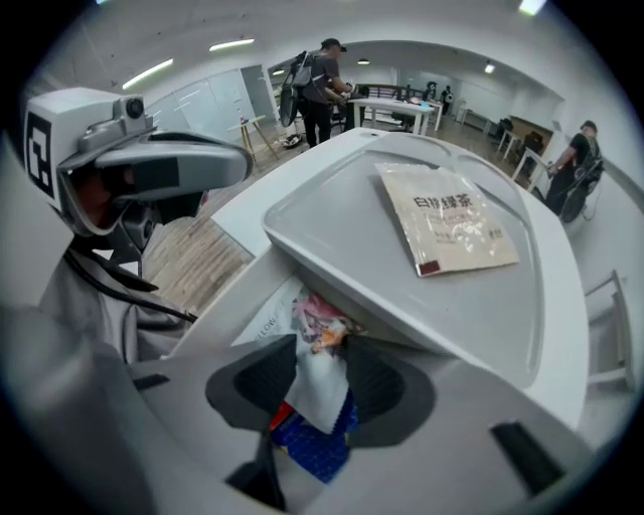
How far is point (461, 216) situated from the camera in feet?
0.251

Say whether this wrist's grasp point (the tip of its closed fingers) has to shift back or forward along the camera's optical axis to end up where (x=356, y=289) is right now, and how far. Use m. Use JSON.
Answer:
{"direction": "back", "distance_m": 0.044}

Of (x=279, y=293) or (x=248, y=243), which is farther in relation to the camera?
(x=248, y=243)

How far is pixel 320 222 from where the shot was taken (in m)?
0.094

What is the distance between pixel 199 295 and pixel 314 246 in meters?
1.378

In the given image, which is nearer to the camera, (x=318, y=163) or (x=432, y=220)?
(x=432, y=220)

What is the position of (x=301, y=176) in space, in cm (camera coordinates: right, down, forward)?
(-4.4, -16.8, 28.3)

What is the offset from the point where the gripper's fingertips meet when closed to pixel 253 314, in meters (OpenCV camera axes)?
(-0.048, -0.010, 0.002)

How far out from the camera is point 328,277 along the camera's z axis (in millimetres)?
72

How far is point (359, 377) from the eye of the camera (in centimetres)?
7.5

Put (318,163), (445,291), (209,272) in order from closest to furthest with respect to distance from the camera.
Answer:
(445,291) → (318,163) → (209,272)

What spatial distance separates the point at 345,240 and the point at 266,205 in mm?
212

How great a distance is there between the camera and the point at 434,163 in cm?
12.1

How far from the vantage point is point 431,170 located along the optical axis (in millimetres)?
101

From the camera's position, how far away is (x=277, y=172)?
0.310m

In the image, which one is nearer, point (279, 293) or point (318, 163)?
point (279, 293)

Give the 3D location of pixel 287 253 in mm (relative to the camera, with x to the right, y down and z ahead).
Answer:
(-27, -4, 111)

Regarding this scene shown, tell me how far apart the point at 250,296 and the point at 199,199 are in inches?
4.00

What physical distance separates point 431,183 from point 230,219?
11.19 inches

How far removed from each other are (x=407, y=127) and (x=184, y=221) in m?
4.036

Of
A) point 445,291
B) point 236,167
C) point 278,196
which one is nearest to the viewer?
point 445,291

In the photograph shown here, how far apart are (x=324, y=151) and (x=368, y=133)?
0.220 metres

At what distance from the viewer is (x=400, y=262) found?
72 millimetres

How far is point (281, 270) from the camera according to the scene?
0.373ft

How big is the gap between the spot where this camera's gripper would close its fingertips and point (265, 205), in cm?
22.1

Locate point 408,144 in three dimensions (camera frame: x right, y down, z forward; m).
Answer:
(0.107, -0.146, 0.150)

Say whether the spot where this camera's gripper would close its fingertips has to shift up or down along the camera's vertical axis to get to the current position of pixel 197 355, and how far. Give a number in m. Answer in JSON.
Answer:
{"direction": "down", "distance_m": 0.021}
